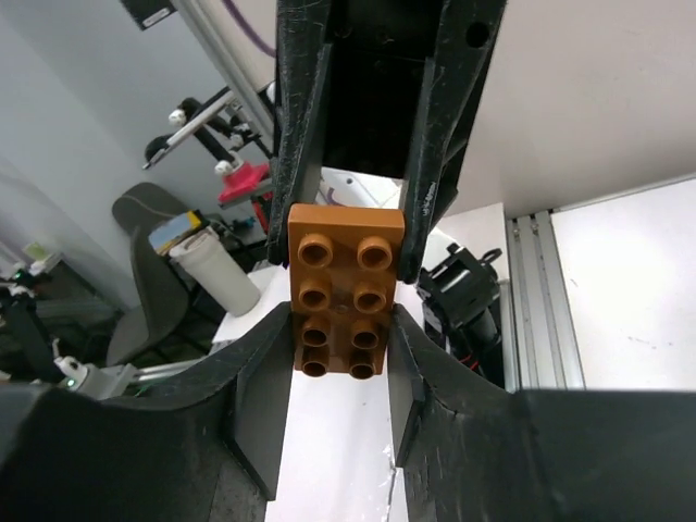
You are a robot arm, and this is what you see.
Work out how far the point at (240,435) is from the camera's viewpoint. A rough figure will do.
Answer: 0.08 metres
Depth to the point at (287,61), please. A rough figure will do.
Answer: 0.13 metres
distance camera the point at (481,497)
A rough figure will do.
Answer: 0.05 metres
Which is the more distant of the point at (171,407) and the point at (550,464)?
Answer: the point at (171,407)
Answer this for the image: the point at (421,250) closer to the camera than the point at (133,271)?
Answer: yes
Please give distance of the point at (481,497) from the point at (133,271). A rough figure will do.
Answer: 1.99 metres
